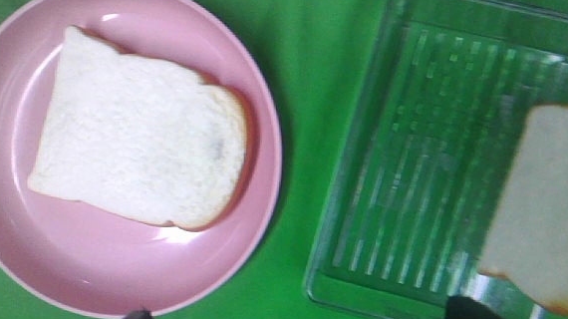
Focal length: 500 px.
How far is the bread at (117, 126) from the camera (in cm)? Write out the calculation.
True size ≈ 13.2 cm
Edges: (49, 107), (243, 163)
Apparent size = √((243 − 49)² + (163 − 107)²) = 202 px
Depth = focal length × true size / apparent size = 500 × 13.2 / 202 = 32.7 cm
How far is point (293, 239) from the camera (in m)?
0.35
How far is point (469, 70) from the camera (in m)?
0.33
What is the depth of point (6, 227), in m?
0.34
